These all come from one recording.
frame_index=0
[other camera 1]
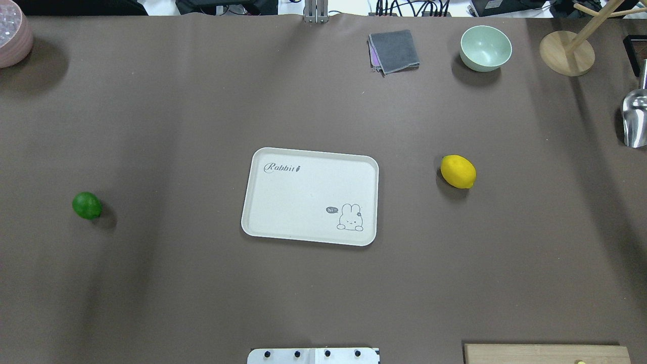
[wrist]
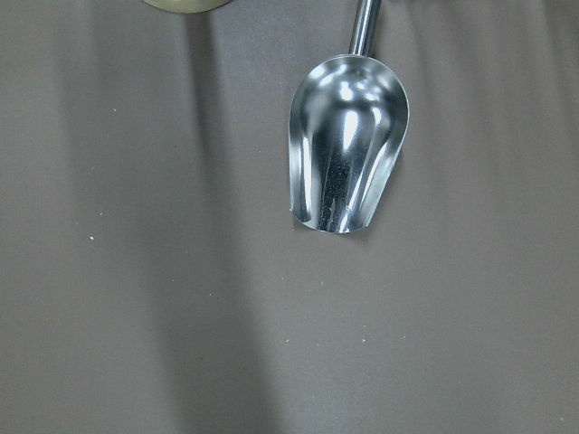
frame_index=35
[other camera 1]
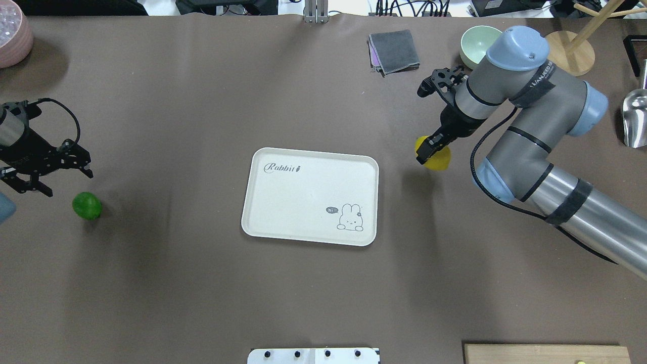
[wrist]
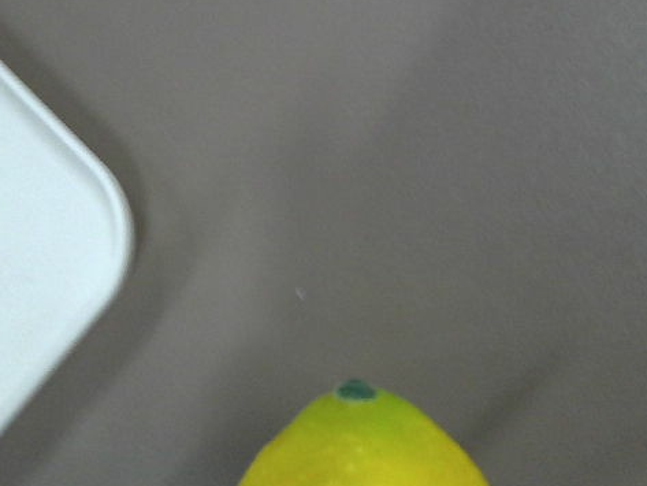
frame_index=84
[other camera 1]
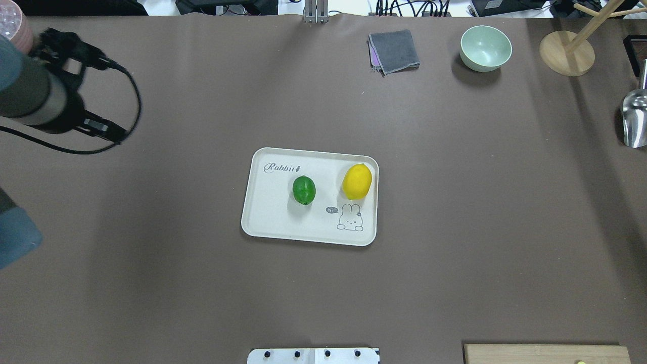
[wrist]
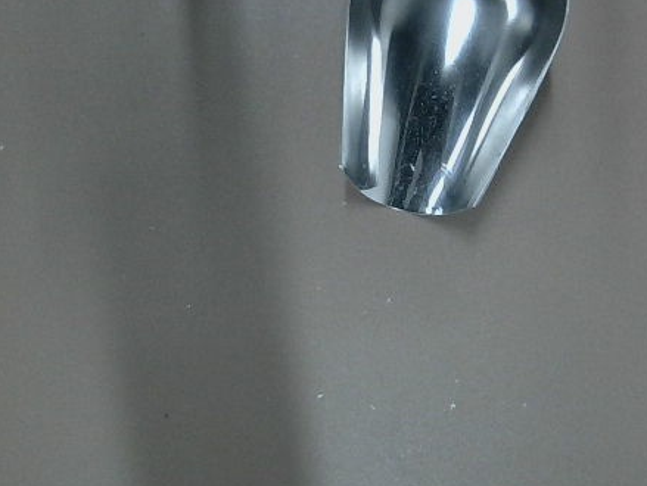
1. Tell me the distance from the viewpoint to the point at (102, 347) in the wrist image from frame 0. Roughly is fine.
around 37 centimetres
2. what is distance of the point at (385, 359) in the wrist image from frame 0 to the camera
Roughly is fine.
around 37 centimetres
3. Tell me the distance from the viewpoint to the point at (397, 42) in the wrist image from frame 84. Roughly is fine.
around 31 centimetres
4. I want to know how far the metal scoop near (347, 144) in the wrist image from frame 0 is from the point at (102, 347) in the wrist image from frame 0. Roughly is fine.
around 28 centimetres
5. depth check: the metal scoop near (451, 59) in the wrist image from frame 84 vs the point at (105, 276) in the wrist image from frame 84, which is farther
the point at (105, 276) in the wrist image from frame 84
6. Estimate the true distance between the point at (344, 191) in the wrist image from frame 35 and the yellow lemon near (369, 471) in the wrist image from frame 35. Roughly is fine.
around 10 centimetres
